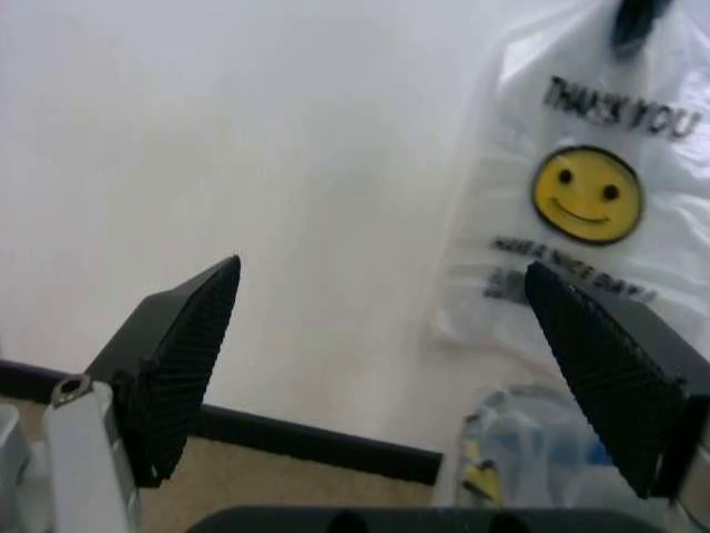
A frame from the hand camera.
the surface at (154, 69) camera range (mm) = 429
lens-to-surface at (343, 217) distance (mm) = 483
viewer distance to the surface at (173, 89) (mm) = 436
